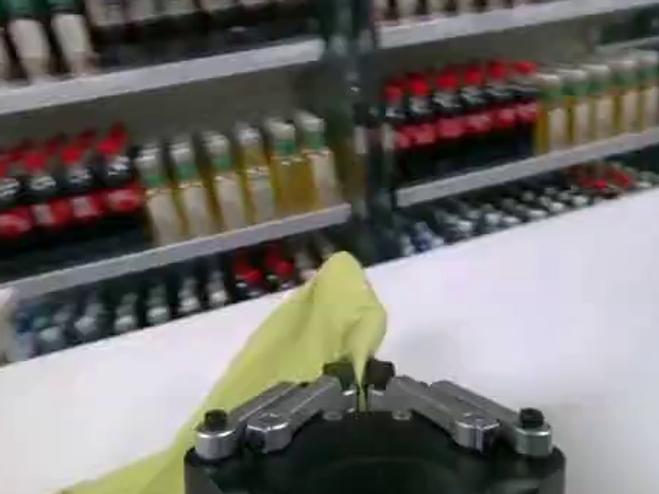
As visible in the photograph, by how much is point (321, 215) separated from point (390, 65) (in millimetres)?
551

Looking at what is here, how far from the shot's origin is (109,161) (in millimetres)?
970

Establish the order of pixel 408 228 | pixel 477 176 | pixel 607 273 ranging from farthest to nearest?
1. pixel 408 228
2. pixel 477 176
3. pixel 607 273

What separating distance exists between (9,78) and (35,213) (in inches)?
10.14

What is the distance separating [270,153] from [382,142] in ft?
0.838

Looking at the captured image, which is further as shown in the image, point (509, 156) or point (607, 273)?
point (509, 156)

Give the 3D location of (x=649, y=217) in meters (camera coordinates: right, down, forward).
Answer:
(0.423, -0.039, 0.626)

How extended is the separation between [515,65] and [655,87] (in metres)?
0.403

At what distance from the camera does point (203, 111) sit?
4.149ft

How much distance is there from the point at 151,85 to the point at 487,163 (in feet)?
2.636

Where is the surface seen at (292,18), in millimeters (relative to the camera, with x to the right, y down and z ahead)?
(-79, -494, 1029)

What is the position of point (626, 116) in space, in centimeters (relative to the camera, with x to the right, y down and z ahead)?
(79.4, -35.0, 126.9)

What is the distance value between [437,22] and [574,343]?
88.6 cm

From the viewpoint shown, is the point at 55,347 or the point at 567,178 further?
the point at 567,178

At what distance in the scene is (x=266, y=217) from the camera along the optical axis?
3.533ft

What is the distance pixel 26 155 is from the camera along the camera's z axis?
1006 mm

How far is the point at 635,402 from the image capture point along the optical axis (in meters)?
0.333

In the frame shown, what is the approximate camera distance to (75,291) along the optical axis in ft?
3.824

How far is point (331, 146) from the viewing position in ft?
3.616

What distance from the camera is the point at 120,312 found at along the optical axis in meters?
1.092

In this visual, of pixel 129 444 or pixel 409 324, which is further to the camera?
pixel 409 324

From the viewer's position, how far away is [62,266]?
38.36 inches

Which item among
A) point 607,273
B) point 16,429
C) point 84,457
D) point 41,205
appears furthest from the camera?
point 41,205
